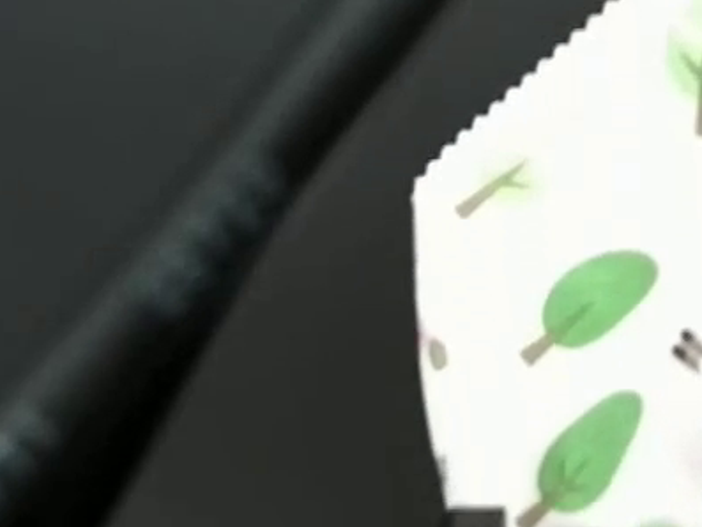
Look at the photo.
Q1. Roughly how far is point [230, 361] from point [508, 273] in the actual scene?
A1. About 5.5 centimeters

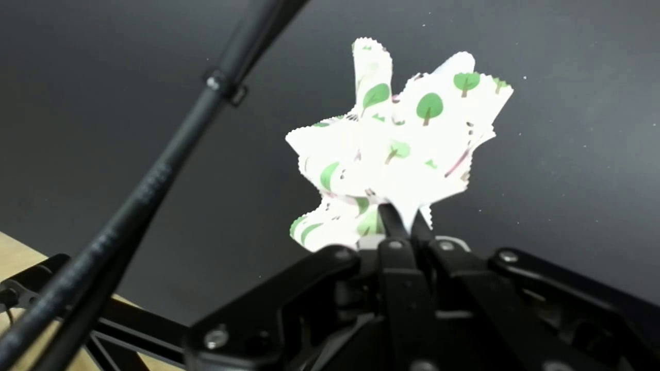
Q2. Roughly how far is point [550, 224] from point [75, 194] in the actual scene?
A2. About 59.4 centimeters

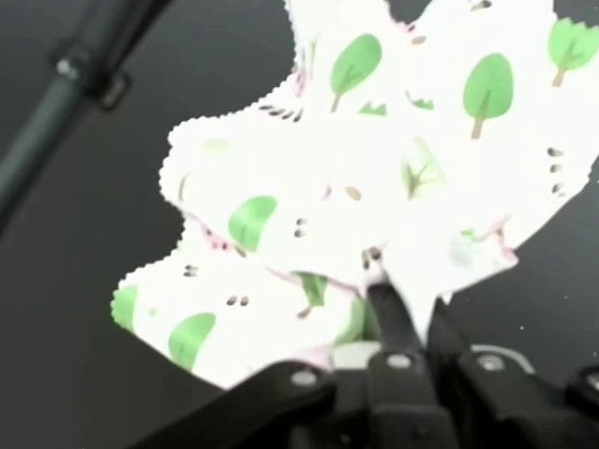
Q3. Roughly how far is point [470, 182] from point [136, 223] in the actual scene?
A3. About 27.8 centimeters

